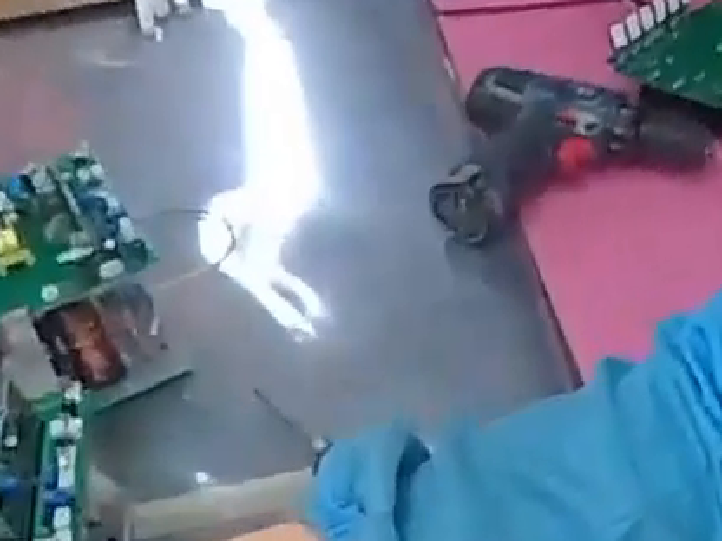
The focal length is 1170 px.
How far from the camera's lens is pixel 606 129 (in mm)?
862

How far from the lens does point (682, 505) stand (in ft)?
1.169

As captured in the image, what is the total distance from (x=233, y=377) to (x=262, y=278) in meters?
0.099

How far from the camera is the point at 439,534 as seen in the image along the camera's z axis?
32.9cm

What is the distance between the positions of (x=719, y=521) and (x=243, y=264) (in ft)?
1.770

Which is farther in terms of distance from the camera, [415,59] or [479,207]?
[415,59]

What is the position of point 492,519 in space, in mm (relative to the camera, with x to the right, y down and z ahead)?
(38, 72, 335)

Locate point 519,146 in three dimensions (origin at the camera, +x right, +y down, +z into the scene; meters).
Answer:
(0.118, -0.092, 0.863)

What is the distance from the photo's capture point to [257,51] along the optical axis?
1227 millimetres

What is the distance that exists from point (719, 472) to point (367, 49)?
84.6 cm

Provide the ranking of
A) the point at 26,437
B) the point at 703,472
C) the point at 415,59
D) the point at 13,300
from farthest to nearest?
the point at 415,59 > the point at 13,300 > the point at 26,437 > the point at 703,472

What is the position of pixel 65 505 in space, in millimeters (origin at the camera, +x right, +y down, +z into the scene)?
(-135, 109, 568)

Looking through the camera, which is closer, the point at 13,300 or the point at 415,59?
the point at 13,300

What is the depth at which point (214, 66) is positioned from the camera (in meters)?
1.214

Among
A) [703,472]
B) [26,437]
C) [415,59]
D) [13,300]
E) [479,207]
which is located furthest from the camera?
[415,59]

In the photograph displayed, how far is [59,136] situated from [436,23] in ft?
1.308

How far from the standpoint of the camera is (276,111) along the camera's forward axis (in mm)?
1278

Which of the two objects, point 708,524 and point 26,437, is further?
point 26,437

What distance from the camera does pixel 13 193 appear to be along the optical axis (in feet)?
2.443

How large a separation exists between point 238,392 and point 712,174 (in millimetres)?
396

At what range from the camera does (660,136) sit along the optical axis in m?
0.874

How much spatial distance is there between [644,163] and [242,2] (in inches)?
20.17

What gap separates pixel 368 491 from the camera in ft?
1.037
